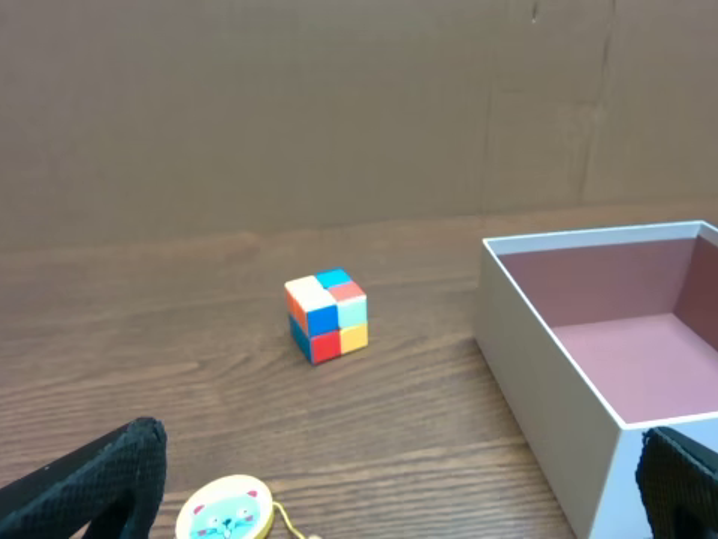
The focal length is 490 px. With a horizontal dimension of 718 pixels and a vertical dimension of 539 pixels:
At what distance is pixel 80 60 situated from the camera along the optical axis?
508 mm

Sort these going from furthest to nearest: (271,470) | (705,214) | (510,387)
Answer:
(705,214), (510,387), (271,470)

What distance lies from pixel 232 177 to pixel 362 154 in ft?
0.50

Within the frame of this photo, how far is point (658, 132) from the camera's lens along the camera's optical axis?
0.61 meters

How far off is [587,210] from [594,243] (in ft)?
0.98

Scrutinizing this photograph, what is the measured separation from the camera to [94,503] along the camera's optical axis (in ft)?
0.26

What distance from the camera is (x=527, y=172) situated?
616mm

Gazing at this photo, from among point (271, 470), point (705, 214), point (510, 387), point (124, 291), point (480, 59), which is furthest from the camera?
point (705, 214)

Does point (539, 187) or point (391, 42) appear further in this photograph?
point (539, 187)

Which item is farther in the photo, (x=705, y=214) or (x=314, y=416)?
(x=705, y=214)

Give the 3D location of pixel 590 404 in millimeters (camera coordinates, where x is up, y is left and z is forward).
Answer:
(-64, -108, 218)

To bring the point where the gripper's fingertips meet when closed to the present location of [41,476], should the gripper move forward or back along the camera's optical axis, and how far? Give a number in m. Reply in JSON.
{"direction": "back", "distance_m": 0.022}

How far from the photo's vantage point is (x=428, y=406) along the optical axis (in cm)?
33.8

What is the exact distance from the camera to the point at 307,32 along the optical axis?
0.51 meters

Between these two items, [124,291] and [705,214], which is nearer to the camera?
[124,291]

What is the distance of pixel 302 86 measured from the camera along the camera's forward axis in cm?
53.9

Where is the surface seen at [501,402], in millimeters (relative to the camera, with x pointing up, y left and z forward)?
(-94, -101, 336)

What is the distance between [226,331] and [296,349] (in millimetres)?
71

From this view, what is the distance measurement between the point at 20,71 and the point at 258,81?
0.742 ft

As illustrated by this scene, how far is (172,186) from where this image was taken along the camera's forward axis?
0.58 metres

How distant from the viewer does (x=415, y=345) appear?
0.40 metres

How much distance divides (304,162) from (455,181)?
0.19 m

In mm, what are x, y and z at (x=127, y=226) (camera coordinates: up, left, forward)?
(50, 269, 596)

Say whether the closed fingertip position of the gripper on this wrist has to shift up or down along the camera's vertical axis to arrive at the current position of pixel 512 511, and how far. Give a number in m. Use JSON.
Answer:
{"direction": "down", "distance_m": 0.101}

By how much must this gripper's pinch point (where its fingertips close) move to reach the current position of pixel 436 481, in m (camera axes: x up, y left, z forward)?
(-0.092, -0.038, 0.189)

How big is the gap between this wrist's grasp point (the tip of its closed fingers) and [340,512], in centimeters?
20.5

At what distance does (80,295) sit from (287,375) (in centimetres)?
25.2
